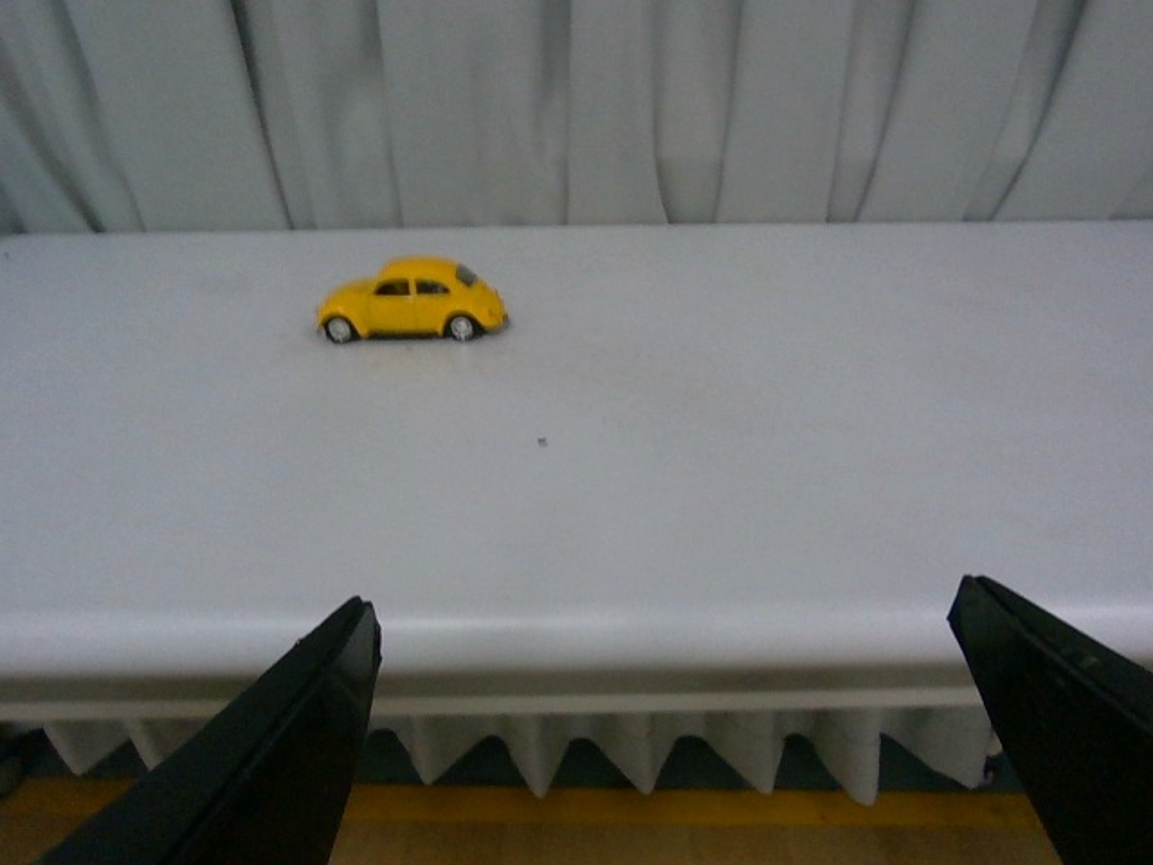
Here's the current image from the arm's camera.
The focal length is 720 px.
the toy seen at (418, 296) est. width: 5.1 centimeters
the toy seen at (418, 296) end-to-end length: 11.9 centimeters
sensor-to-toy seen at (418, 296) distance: 48.0 centimeters
